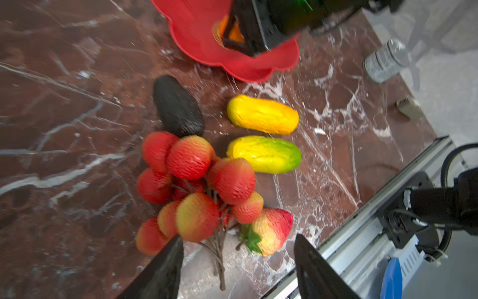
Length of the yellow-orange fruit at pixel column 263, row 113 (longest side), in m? I'd say 0.117 m.
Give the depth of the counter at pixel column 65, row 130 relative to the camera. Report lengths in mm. The camera is 199 mm from the counter at pixel column 65, row 130.
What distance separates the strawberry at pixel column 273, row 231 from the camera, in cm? I'd say 19.8 cm.
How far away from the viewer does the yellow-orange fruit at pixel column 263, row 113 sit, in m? Maybe 0.253 m.
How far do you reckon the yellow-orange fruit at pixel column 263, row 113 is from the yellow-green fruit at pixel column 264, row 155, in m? It comes to 0.064 m.
